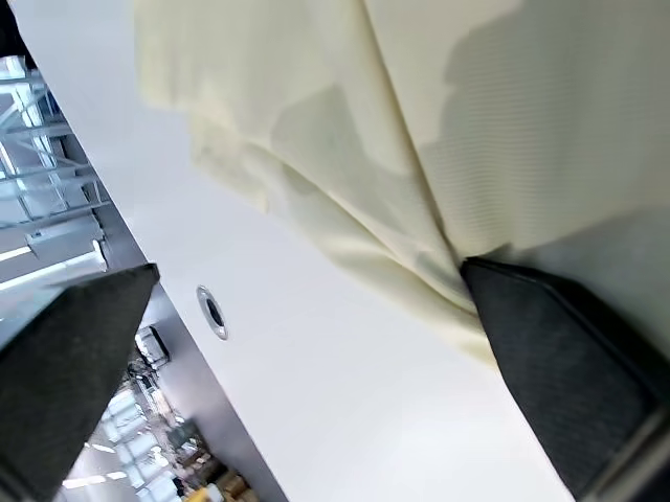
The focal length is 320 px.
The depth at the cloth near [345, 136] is 3.9 inches.
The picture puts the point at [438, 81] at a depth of 2.8 inches.
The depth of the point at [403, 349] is 4.8 inches.
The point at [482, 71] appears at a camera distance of 2.6 inches.
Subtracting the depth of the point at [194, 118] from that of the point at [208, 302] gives 6.0 inches.
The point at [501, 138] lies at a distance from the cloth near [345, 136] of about 1.8 inches.
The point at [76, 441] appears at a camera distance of 2.4 inches.
